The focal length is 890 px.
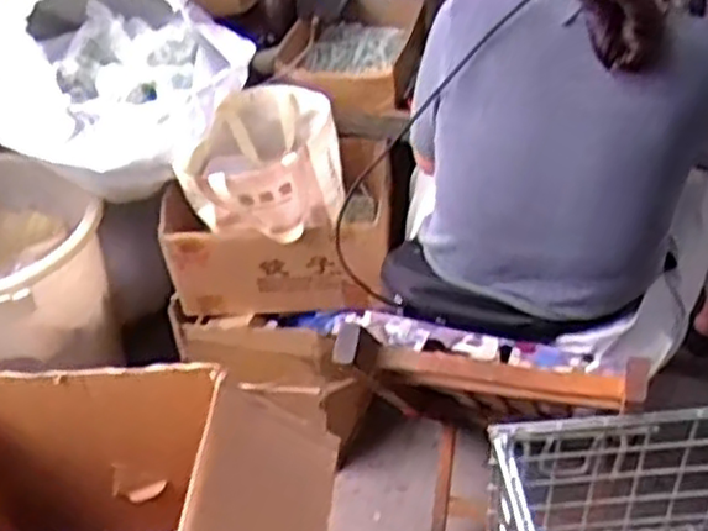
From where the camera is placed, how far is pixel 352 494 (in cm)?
154.7

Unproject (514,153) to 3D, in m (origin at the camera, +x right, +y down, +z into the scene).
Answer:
(0.191, -0.133, 1.055)

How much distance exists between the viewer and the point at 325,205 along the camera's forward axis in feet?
4.739

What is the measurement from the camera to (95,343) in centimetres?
155.5

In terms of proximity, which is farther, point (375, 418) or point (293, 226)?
point (375, 418)

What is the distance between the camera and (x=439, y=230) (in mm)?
1145

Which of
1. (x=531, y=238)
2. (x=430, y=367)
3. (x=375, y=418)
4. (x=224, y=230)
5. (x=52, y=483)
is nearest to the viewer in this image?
(x=430, y=367)

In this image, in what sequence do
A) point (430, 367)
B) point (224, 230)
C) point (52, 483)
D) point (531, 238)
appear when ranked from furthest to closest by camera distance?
point (224, 230), point (52, 483), point (531, 238), point (430, 367)

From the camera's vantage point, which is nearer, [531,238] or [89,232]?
[531,238]

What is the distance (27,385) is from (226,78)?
574mm

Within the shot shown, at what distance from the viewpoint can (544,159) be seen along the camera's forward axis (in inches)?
40.83

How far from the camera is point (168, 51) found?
1.492 metres

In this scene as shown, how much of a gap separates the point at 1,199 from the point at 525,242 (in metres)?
0.998

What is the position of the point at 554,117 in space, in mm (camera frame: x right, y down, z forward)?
(228, -169, 1008)

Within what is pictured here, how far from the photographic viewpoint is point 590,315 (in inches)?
43.15

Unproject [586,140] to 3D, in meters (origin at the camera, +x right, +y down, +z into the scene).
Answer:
(0.263, -0.142, 1.000)

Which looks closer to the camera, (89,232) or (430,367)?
(430,367)

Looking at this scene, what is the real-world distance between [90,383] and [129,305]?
667mm

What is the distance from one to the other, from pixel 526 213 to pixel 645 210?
0.150 meters

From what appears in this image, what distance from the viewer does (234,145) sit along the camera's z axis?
4.767 ft

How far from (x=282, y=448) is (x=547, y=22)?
61.6 centimetres

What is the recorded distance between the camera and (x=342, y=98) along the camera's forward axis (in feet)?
4.892

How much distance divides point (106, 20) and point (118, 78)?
102 millimetres
